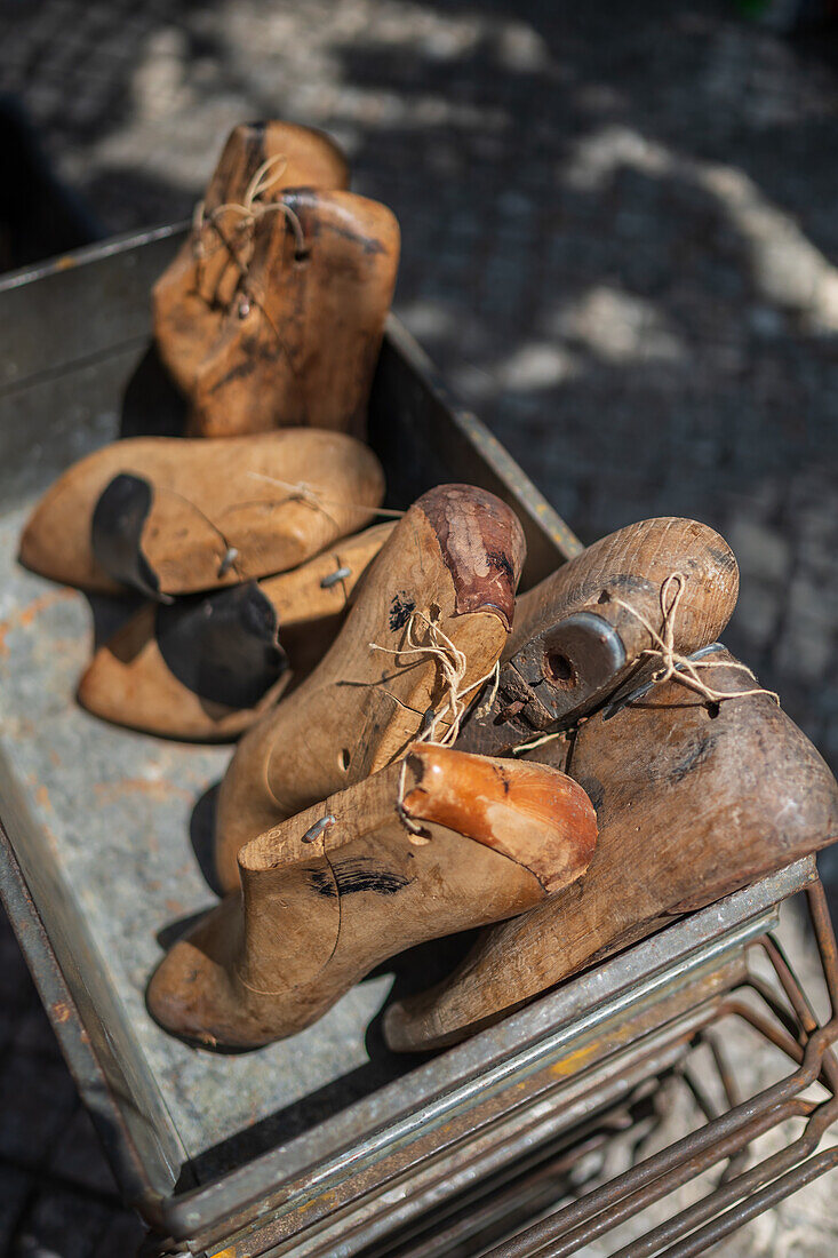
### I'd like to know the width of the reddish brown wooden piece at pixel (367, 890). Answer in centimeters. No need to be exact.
8cm

